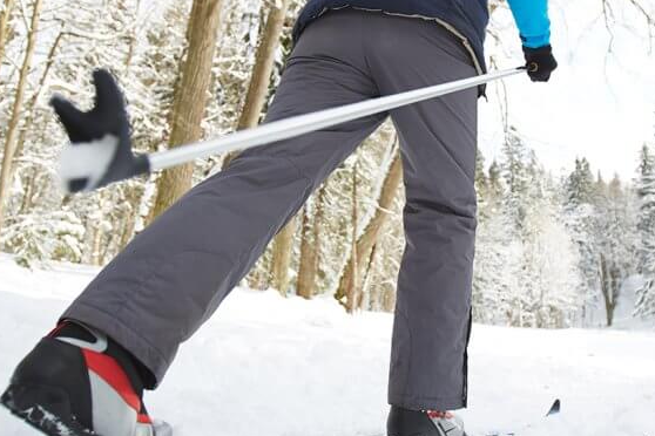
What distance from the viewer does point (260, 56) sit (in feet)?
21.5

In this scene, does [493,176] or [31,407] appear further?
[493,176]

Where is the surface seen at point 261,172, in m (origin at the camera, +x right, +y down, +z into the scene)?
(-0.16, -0.12, 1.34)

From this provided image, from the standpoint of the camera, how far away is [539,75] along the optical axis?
1879mm

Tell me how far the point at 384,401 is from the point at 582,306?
42252mm

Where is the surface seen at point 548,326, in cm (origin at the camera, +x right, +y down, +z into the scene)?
(1548, 750, 3427)

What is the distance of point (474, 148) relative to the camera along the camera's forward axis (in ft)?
5.19

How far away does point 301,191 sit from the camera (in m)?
1.38

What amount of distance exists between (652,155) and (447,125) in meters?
41.3

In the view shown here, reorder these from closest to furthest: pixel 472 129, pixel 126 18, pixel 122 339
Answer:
1. pixel 122 339
2. pixel 472 129
3. pixel 126 18

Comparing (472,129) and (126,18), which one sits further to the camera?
(126,18)

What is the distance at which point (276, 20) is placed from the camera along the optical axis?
6.33m

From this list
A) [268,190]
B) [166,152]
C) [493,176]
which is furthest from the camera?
[493,176]

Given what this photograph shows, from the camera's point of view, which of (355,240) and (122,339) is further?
(355,240)

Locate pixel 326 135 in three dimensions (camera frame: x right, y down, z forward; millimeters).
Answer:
(7, -234, 1431)

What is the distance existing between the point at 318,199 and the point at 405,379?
11762 mm

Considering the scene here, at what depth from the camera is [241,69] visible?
12.3 metres

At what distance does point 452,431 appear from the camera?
1508 mm

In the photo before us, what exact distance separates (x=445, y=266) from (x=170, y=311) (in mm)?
767

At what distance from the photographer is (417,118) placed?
1519mm

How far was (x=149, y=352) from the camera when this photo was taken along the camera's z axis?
1129 mm

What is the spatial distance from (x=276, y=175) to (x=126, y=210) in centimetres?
1998

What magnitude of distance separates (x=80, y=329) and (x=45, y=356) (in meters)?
0.09
